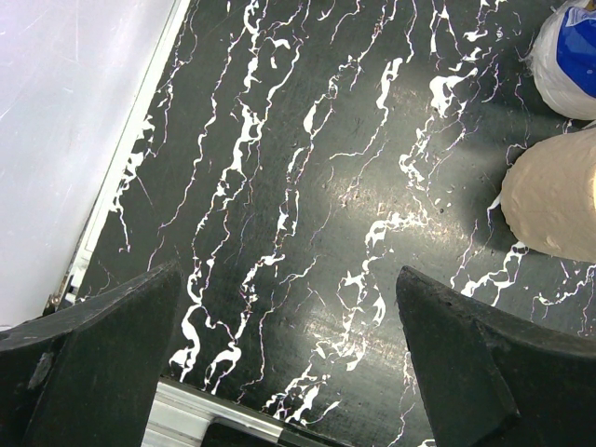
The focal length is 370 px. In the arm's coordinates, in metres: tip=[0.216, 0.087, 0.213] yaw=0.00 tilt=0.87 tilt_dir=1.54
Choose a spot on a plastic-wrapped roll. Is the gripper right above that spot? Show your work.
Plastic-wrapped roll: pixel (562, 58)
Going straight down, the gripper lands at: (283, 245)
Error right in the picture: about 0.224 m
Error up in the picture: about 0.156 m
Picture right, in the arm's axes = (cos(yaw), sin(yaw)) = (cos(0.00), sin(0.00)) = (1.000, 0.000)
Picture up, in the arm's axes = (-sin(yaw), cos(yaw)) = (0.000, 1.000)
Move = error right * picture right + error up * picture up = 0.224 * (1.000, 0.000) + 0.156 * (0.000, 1.000) = (0.224, 0.156) m
New position = tip + move = (0.216, 0.087) + (0.224, 0.156) = (0.440, 0.243) m
Distance to move = sqrt(0.224^2 + 0.156^2) = 0.273 m
Lined up (within 0.02 m)? 0.273 >= 0.02, so no
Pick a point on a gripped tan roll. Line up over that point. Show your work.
Gripped tan roll: pixel (547, 195)
Going straight down, the gripper lands at: (283, 245)
Error right in the picture: about 0.210 m
Error up in the picture: about 0.045 m
Picture right, in the arm's axes = (cos(yaw), sin(yaw)) = (cos(0.00), sin(0.00)) = (1.000, 0.000)
Picture up, in the arm's axes = (-sin(yaw), cos(yaw)) = (0.000, 1.000)
Move = error right * picture right + error up * picture up = 0.210 * (1.000, 0.000) + 0.045 * (0.000, 1.000) = (0.210, 0.045) m
New position = tip + move = (0.216, 0.087) + (0.210, 0.045) = (0.426, 0.132) m
Distance to move = sqrt(0.210^2 + 0.045^2) = 0.215 m
Lined up before the move (within 0.02 m)? 0.215 >= 0.02, so no
